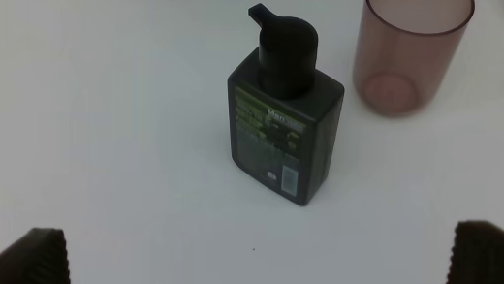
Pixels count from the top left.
Would a move to the left bring the gripper in line with the green bottle @ (283, 121)? True or false? -> False
Would a move to the left bring the gripper in line with the cup @ (411, 39)? True or false? -> False
From the tips of the fingers, how far forward along the approach axis is the cup @ (411, 39)? Tell me briefly. -> 0.245 metres forward.
The green bottle @ (283, 121): how far in front of the fingers, along the direction the hand points? Answer in a sentence. -> I'd say 0.198 metres.
